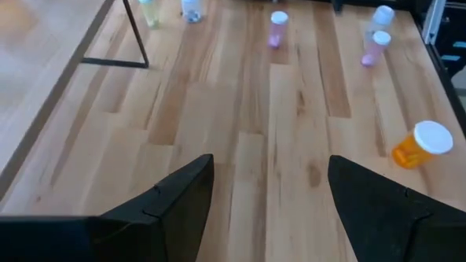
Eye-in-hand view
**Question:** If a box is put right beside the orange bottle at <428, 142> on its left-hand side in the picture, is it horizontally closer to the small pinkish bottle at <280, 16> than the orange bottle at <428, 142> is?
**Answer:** yes

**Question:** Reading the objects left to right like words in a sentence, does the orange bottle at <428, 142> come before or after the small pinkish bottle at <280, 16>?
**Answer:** after

